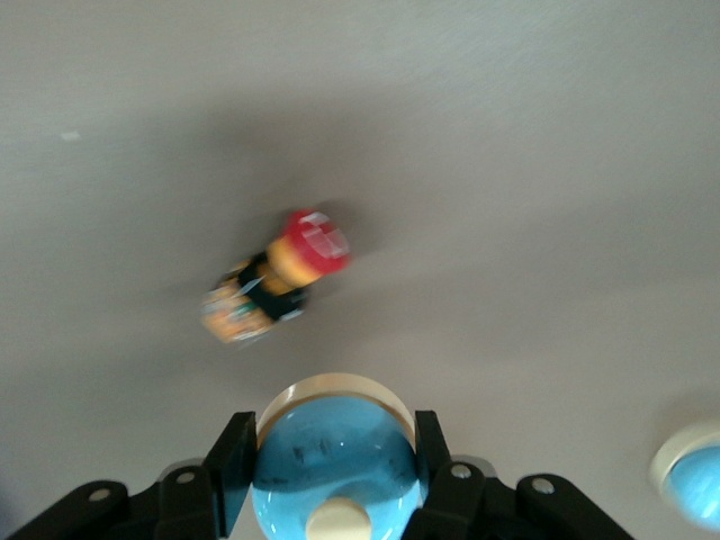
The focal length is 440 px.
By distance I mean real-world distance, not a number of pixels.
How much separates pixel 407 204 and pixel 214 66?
11.7cm

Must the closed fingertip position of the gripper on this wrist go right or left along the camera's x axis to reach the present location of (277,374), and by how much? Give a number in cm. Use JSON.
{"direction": "left", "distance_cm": 4.3}

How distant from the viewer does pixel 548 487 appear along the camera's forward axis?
0.103m

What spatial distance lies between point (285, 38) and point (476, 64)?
0.091 m

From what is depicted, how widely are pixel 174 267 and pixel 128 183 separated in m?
0.051

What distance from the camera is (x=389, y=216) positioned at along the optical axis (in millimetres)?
235

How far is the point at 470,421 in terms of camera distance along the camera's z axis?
28.7 centimetres

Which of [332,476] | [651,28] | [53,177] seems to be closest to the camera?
[332,476]

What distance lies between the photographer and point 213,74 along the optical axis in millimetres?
211

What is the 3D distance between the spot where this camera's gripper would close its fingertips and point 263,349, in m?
0.118

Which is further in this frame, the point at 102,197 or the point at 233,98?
the point at 102,197

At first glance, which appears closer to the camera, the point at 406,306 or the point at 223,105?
the point at 223,105

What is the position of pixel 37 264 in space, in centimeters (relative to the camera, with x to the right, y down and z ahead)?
(-19.0, -0.4, 25.2)

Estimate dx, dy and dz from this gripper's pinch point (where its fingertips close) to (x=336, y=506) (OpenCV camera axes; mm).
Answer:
(3, 10, -36)

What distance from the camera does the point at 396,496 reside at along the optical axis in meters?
0.136

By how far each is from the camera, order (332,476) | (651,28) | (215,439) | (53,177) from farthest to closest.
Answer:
(215,439) → (53,177) → (651,28) → (332,476)

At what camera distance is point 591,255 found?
242 millimetres

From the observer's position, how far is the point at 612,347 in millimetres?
264

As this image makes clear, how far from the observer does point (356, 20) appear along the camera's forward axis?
20.0 cm

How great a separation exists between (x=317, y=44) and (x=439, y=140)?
0.074 m

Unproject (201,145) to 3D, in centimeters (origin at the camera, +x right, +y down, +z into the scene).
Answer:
(-8.3, -6.5, 22.4)

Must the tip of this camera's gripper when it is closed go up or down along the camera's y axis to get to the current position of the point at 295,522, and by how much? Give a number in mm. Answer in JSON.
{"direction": "down", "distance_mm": 18}

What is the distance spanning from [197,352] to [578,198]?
240 mm

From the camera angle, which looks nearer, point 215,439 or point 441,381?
point 441,381

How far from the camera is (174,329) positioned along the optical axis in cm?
26.6

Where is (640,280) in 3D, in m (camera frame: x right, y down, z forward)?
(0.159, 0.005, 0.247)

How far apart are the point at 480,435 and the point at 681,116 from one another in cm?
21.8
